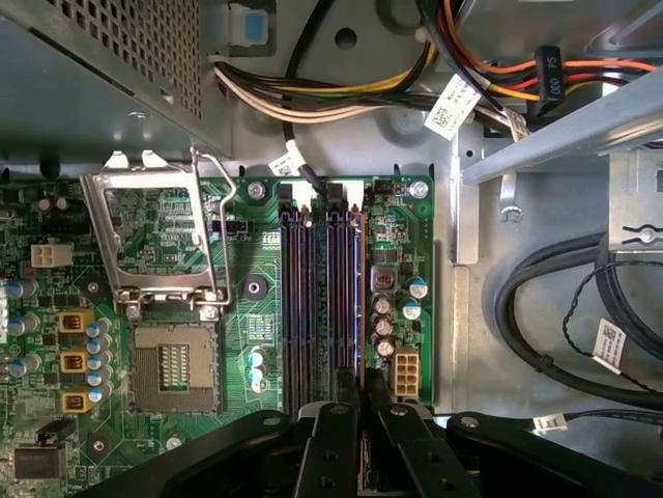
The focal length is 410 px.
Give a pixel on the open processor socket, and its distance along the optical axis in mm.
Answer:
[171,363], 186 mm

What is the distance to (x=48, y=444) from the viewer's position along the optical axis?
187 mm

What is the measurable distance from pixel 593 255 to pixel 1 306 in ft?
0.875

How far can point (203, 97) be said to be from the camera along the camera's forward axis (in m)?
0.152

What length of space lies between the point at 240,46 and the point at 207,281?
0.357ft

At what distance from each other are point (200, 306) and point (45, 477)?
11.1cm

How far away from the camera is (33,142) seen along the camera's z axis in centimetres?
15.1

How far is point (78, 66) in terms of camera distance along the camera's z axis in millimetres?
82

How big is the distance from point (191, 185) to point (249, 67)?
0.068 metres

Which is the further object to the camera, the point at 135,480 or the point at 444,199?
the point at 444,199

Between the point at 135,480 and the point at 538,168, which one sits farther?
the point at 538,168

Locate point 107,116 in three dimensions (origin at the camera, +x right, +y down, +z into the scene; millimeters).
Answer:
(-65, -39, 117)

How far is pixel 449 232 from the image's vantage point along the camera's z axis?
0.189 m

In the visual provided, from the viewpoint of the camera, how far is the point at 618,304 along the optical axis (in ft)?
0.536

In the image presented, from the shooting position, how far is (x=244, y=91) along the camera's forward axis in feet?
0.555

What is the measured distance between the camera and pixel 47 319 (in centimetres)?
18.7

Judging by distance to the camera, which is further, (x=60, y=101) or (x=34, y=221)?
(x=34, y=221)

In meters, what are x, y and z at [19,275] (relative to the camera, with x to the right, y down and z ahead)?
(-0.145, 0.010, 0.187)
